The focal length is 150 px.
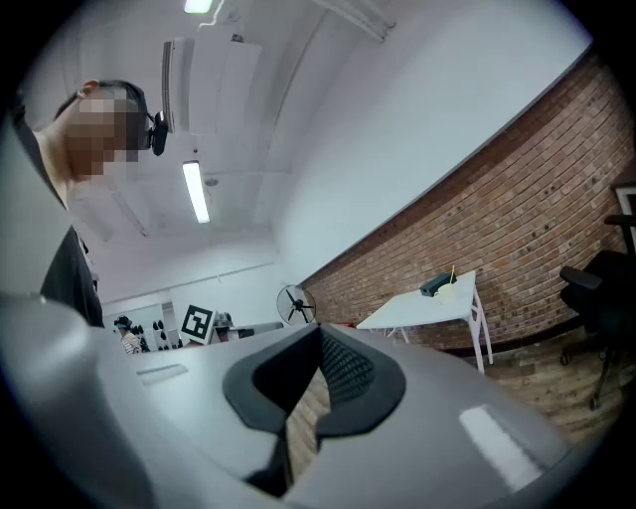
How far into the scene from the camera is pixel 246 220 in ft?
10.255

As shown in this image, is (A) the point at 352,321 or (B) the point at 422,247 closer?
(B) the point at 422,247

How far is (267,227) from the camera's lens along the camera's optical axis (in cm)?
361.3

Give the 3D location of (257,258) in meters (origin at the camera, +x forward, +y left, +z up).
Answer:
(3.190, 1.393, -0.140)

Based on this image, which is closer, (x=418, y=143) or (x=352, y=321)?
(x=418, y=143)

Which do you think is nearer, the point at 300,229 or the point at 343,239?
the point at 343,239

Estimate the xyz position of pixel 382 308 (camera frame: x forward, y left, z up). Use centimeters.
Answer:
(122.2, -54.5, -49.5)

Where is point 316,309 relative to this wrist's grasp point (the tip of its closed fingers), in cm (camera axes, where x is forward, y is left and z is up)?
(278.0, 7.0, -109.0)

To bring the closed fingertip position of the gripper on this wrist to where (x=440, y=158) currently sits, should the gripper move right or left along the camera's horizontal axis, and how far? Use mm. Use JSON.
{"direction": "right", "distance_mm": 796}

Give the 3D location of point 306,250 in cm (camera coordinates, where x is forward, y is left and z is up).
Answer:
(239.8, 22.2, 4.3)

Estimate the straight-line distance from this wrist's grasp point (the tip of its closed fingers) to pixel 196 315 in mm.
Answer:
264

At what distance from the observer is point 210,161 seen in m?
1.614

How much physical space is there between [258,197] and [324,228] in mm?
1611

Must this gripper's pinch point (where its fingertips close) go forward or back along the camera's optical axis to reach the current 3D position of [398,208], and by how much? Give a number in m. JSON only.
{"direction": "forward", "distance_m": 0.968}

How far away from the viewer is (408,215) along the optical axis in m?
1.142

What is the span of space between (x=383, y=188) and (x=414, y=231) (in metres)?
0.448

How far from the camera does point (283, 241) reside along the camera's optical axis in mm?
3114

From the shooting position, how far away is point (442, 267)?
990 mm

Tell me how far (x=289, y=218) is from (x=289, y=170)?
83.8 cm

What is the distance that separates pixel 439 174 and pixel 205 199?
266.0 centimetres

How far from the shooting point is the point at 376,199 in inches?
48.17

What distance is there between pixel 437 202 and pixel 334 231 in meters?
1.107

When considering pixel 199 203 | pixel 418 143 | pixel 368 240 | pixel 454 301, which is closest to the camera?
pixel 454 301

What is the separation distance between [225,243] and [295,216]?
183.1cm

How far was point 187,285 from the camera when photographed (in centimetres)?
234.0

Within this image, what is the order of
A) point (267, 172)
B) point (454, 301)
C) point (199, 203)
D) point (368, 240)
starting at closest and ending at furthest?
point (454, 301) → point (368, 240) → point (199, 203) → point (267, 172)

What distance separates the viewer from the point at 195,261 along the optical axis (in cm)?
257.0
